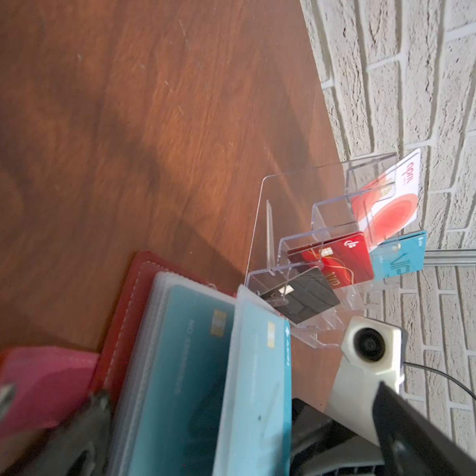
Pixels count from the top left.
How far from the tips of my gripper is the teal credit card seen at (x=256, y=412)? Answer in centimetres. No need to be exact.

1 cm

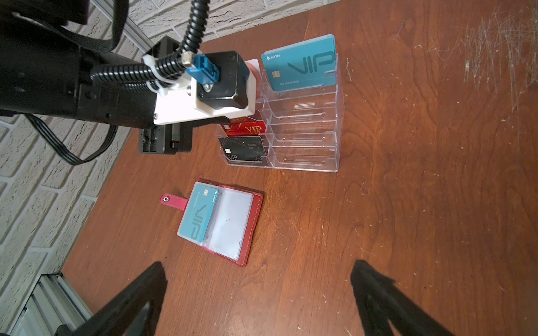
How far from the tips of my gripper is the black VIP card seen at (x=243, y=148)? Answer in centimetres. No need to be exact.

24 cm

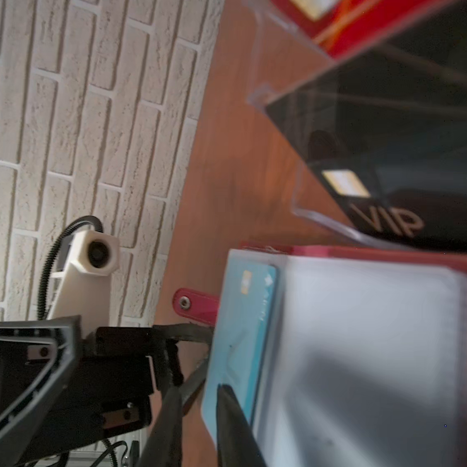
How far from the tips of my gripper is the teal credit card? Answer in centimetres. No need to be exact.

5 cm

